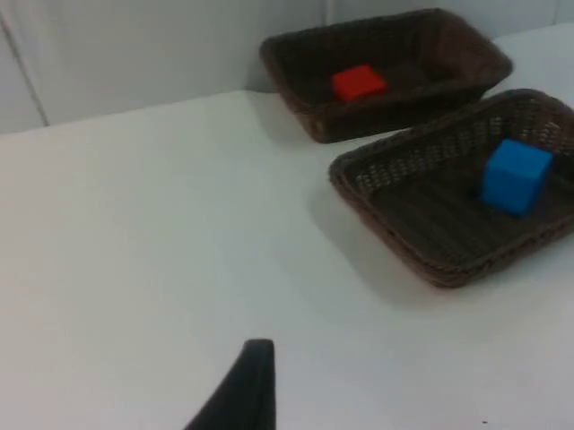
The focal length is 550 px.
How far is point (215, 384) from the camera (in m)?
0.46
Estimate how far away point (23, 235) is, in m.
0.59
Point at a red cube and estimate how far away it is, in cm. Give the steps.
Position in the image: (358, 81)
Opposite edges: (333, 89), (380, 76)
Size in pixels = sqrt((380 - 333)**2 + (89 - 76)**2) = 49 px
Physical size ~ 5.9 cm
Depth = focal length * physical size / size in pixels = 550 * 5.9 / 49 = 66.2 cm
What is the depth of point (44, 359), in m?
0.48
